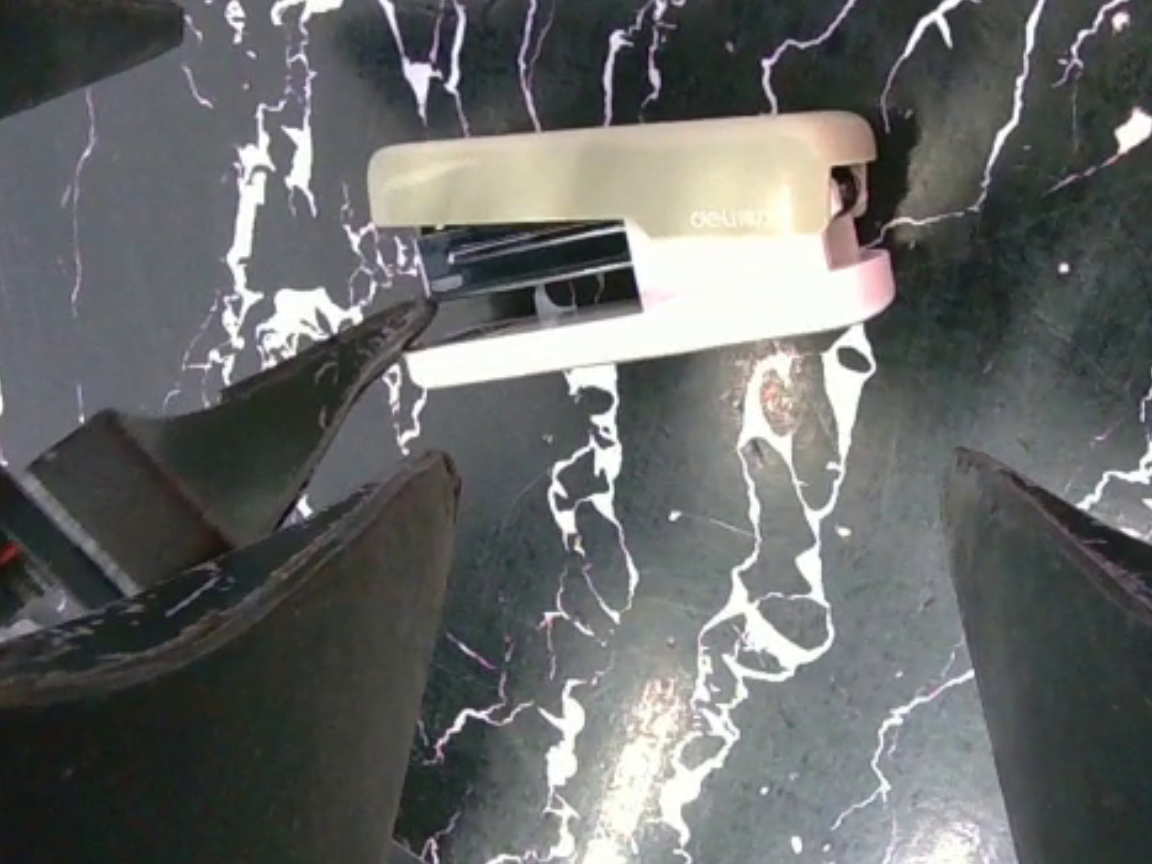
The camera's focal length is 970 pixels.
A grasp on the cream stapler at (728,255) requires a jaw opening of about 4 centimetres.
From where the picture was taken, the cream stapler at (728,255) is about 17 centimetres away.
